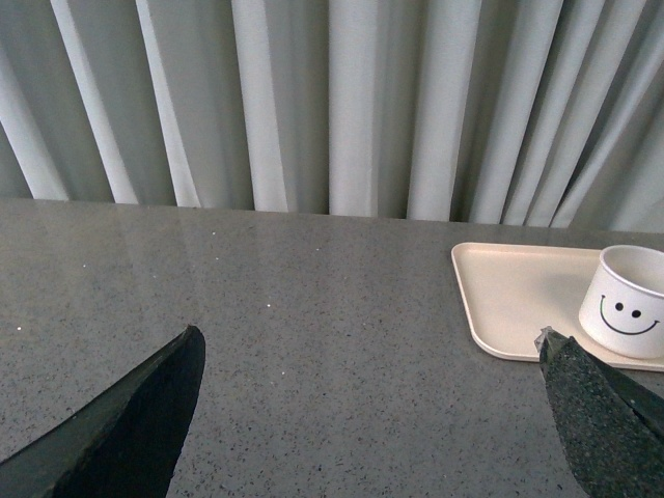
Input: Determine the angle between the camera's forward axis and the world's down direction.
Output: 60 deg.
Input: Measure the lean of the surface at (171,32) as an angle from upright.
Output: 6 deg.
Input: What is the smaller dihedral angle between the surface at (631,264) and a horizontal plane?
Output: 63 deg.
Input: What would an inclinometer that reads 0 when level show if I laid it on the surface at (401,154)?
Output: 85 deg.
